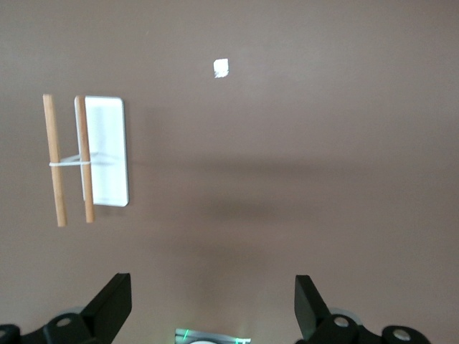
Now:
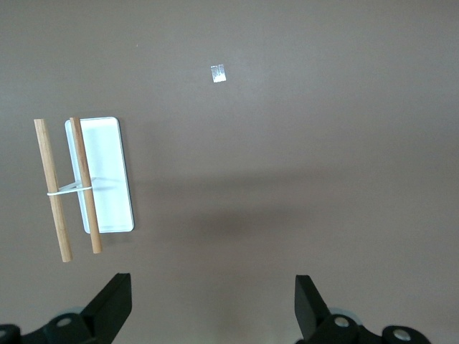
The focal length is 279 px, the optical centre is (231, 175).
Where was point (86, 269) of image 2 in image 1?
[81, 234]
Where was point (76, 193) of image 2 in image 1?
[75, 166]
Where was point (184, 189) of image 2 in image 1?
[177, 174]
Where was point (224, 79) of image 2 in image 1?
[226, 74]
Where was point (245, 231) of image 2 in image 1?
[230, 220]
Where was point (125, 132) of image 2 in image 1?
[128, 114]
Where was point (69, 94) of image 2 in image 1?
[80, 72]
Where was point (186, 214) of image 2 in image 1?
[177, 197]
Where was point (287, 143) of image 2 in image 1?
[280, 143]
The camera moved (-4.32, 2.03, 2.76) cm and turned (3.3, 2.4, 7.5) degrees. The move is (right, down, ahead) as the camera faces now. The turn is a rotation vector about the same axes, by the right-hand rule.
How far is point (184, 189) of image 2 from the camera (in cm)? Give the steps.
Same point in image 1: (177, 174)
Lens distortion: small
Corrected for the turn = (177, 174) rotated by (-3.3, -2.4, -7.5) degrees = (166, 198)
Disparity in x = 166 − 184 = -18 px
Pixels from centre = 166 − 231 = -65 px
Depth = (focal length × move right − pixels from centre × move ahead) / disparity = (279 × (-4.32) − (-65) × 2.76) / (-18) = (-1205.28 − (-179.4)) / (-18) = -1025.88 / (-18) = 57.0 cm
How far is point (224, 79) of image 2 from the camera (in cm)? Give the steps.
Same point in image 1: (226, 74)
Lens distortion: small
Corrected for the turn = (226, 74) rotated by (-3.3, -2.4, -7.5) degrees = (203, 94)
Disparity in x = 203 − 224 = -21 px
Pixels from centre = 203 − 231 = -28 px
Depth = (focal length × move right − pixels from centre × move ahead) / disparity = (279 × (-4.32) − (-28) × 2.76) / (-21) = (-1205.28 − (-77.28)) / (-21) = -1128 / (-21) = 53.7 cm
